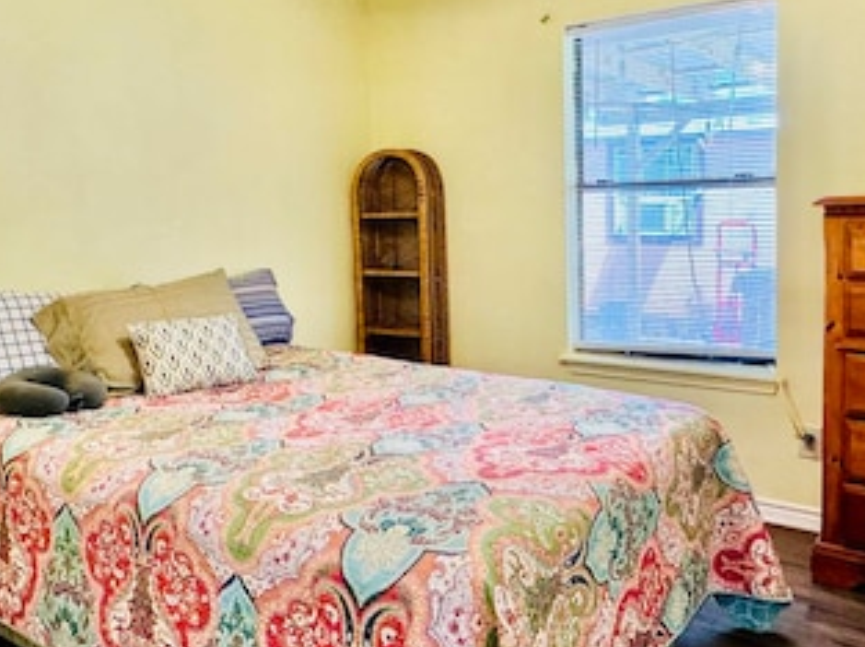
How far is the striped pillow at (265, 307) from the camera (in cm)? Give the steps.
Endpoints: (247, 270), (280, 345)
Actual span ≈ 33.5 cm
Span in pixels = √((280 - 247)² + (345 - 270)²) = 82 px
Focal length ≈ 820 px
Distance = focal length × actual span / span in pixels = 820 × 33.5 / 82 = 335.0 cm
